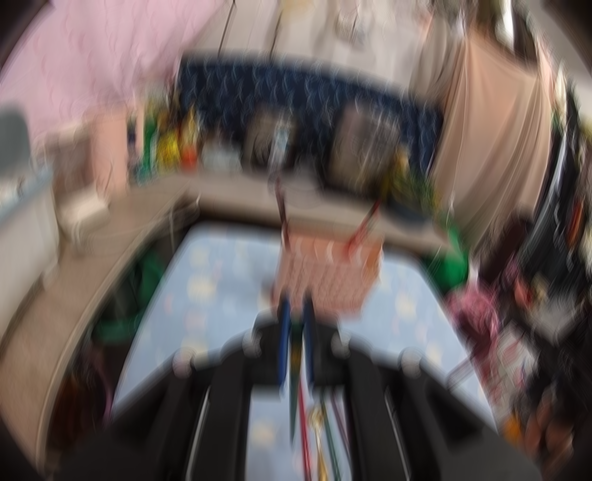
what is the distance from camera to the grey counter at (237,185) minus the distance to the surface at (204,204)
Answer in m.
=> 0.13
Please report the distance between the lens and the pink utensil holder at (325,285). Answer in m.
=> 0.38
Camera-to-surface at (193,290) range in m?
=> 0.40
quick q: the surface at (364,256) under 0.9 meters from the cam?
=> yes
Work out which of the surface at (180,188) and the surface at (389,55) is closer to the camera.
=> surface at (180,188)
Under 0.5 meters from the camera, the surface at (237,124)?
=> no
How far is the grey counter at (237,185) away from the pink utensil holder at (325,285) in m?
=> 0.52
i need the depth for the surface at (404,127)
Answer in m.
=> 1.01
